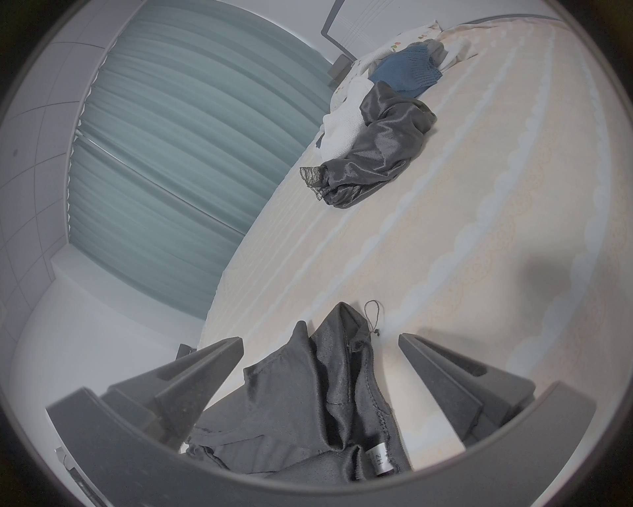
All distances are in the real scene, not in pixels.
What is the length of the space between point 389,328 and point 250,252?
719 millimetres

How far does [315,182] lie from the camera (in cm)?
26.9

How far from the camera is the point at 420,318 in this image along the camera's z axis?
0.102 meters

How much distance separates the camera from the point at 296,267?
11.31 inches

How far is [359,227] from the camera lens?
20.4 cm

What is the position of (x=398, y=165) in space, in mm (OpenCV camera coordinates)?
(99, -106, 181)

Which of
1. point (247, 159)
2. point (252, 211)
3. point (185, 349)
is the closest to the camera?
point (247, 159)

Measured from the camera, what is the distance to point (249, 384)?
0.190 m

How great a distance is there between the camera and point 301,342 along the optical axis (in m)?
0.163

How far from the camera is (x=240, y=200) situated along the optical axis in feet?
4.729

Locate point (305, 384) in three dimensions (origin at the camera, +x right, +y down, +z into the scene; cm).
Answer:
(-1.0, 11.6, 13.0)

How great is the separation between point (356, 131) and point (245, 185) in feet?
4.640

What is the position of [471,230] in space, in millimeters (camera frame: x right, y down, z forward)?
(112, -16, 96)

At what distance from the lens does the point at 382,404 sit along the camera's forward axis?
87 millimetres

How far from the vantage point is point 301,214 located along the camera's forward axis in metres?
0.405

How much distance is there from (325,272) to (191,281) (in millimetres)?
2204

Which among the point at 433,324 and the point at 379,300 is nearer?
the point at 433,324

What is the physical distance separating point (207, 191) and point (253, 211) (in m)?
0.458

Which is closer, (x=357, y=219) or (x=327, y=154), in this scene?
(x=357, y=219)

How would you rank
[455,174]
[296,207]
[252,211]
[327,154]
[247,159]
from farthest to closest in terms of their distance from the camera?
[252,211]
[247,159]
[296,207]
[327,154]
[455,174]

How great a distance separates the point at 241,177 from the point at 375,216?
148.8cm

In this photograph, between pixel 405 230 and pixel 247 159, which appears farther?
pixel 247 159

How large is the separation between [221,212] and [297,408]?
168.5 cm
